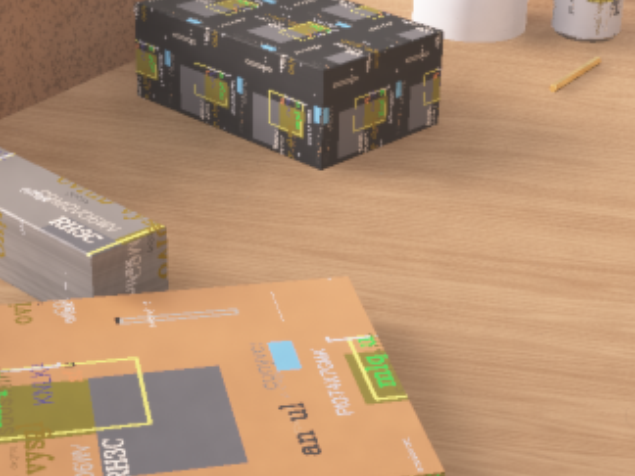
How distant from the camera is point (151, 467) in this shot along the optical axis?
579 mm

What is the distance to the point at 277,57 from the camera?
2.899 feet

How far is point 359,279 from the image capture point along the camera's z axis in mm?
767

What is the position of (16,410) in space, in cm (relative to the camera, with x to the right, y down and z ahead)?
(-12.1, 7.0, 61.3)

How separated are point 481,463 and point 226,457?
0.362 ft

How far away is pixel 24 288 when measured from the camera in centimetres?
74.4

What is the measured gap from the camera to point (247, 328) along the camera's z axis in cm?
67.7

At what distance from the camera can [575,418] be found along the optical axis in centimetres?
65.3

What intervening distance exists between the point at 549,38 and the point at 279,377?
0.564m

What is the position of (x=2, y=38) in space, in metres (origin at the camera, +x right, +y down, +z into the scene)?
(-0.192, -0.123, 0.929)

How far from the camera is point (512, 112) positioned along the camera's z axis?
0.983 metres

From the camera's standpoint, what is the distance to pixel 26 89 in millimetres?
960
